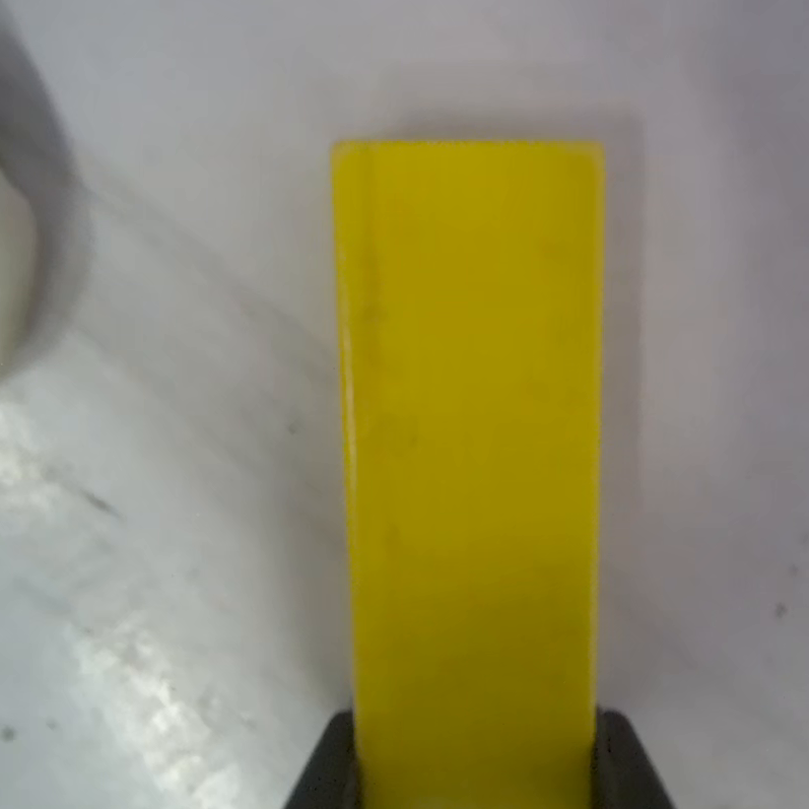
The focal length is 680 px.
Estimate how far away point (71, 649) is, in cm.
9.3
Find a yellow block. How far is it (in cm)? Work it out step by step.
Position in the image: (470, 224)
Edges: (349, 529), (596, 529)
Apparent size = 596 - 349 = 247 px
Real size ≈ 2.9 cm
Distance = focal length · real size / apparent size = 680 · 2.9 / 247 = 8.0 cm
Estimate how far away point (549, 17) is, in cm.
8.7
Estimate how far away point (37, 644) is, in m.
0.092
